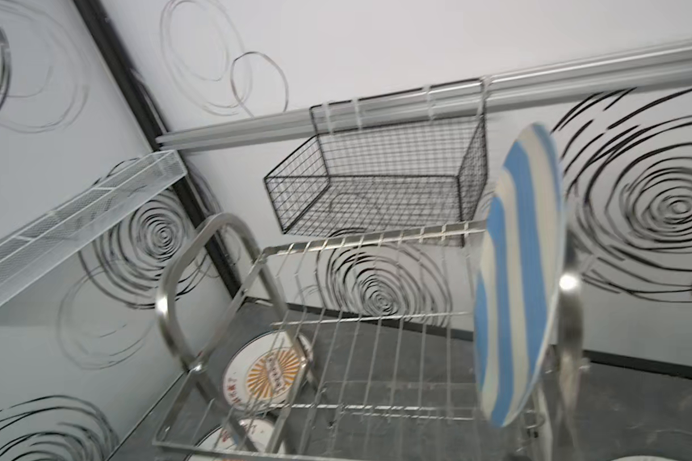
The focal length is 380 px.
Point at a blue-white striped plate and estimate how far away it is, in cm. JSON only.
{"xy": [526, 219], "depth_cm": 25.7}
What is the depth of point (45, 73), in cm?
66.6
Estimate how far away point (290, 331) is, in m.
0.54
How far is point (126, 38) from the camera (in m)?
0.75
